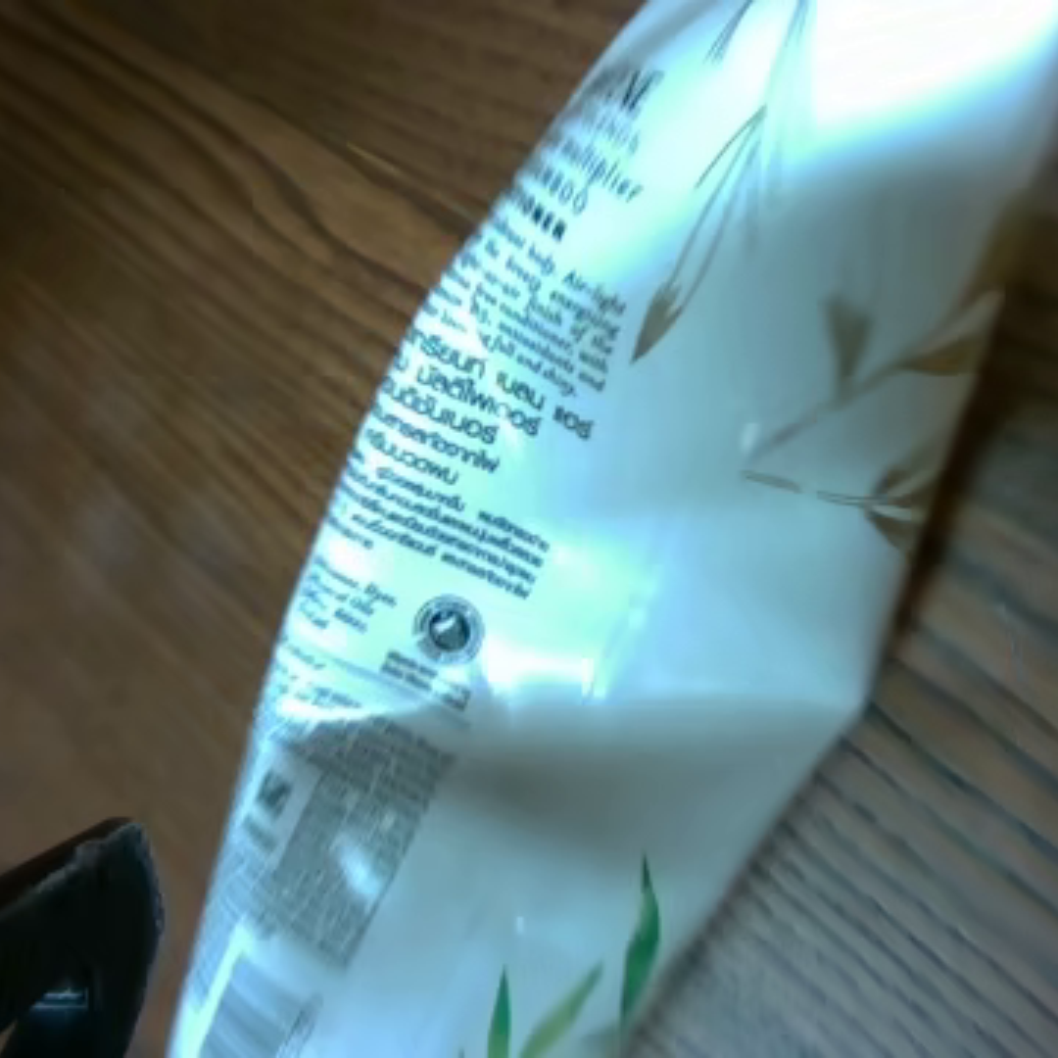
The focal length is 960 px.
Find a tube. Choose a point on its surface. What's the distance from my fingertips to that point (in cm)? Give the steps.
Where the fingertips would meet: pixel (618, 875), depth ≈ 9.5 cm
Tube: pixel (586, 627), depth ≈ 11.2 cm
Ahead = object depth − fingertip depth = 11.2 − 9.5 = 1.7 cm
Right of the fingertips ≈ -0.4 cm
Down from the fingertips ≈ -2.3 cm
Total distance = √(ahead² + right² + down²) = √(1.7² + (-0.4)² + (-2.3)²) = 2.9 cm
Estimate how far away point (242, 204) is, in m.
0.171
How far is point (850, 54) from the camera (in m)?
0.092
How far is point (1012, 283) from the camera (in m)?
0.113
